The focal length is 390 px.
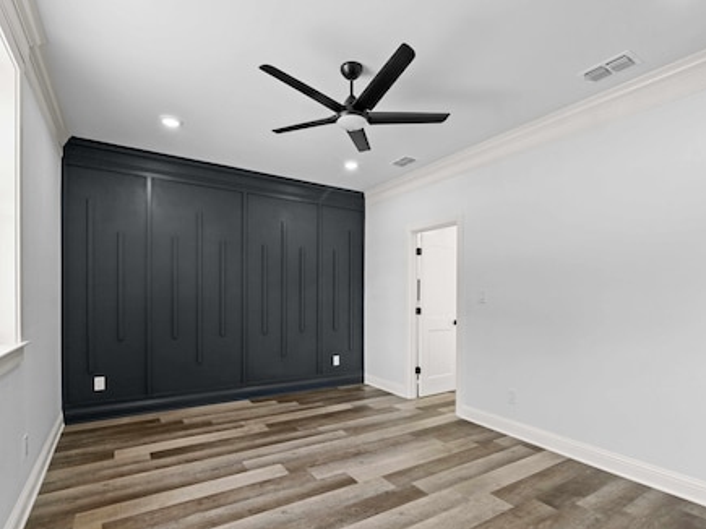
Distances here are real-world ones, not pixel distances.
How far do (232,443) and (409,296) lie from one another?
8.21 ft

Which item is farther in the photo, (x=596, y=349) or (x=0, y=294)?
(x=596, y=349)

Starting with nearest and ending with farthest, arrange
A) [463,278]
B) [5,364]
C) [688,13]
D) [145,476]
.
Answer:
1. [5,364]
2. [688,13]
3. [145,476]
4. [463,278]

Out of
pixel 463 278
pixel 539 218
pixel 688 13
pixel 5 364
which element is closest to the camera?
pixel 5 364

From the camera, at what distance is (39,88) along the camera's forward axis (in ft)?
8.06

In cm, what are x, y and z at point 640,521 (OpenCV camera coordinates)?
(159, 143, 209)

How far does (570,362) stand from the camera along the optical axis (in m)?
2.99

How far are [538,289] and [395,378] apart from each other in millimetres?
2221

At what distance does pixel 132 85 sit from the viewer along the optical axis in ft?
8.98

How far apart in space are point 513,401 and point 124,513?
2.98 metres

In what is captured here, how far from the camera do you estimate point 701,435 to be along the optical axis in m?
2.31

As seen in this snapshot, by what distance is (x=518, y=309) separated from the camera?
3.38m

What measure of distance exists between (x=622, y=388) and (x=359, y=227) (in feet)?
11.6

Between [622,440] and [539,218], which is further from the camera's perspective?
[539,218]

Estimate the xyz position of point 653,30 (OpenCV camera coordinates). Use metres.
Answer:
(1.65, -1.28, 2.18)

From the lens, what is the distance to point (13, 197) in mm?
1908

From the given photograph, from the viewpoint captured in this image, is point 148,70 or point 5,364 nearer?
point 5,364

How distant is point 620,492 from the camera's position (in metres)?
2.41

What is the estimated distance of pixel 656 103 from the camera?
2613mm

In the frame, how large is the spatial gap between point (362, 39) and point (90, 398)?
3.85 m

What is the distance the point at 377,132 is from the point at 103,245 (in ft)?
9.33

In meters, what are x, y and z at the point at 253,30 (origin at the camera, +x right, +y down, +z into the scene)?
(-0.54, -1.28, 2.17)

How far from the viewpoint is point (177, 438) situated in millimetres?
3203
